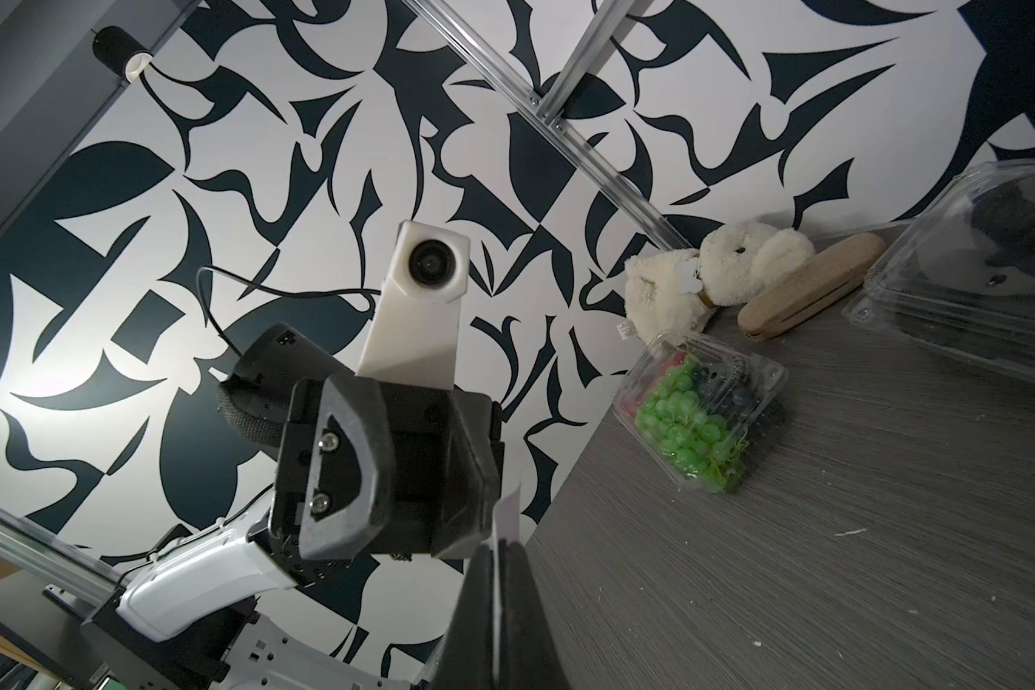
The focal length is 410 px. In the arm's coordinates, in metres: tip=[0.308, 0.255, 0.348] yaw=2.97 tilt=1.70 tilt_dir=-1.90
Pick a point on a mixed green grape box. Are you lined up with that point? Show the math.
Mixed green grape box: at (697, 416)
Spot straight below the gripper: below the image
Gap right in the image ~ 0.038 m
Gap up in the image ~ 0.327 m
Image right, in the arm's axes = (cos(yaw), sin(yaw)) = (cos(2.97), sin(2.97)) = (-0.985, 0.171)
Image up, in the arm's axes = (-sin(yaw), cos(yaw)) = (-0.171, -0.985)
Move = gap right * image right + gap up * image up = 0.038 * (-0.985, 0.171) + 0.327 * (-0.171, -0.985) = (-0.093, -0.316) m
Target = tip + move = (0.308, 0.255) + (-0.093, -0.316) = (0.215, -0.061) m
Length of the move = sqrt((-0.093)**2 + (-0.316)**2) = 0.329 m
Lined up (within 0.02 m)? 0.329 >= 0.02, so no
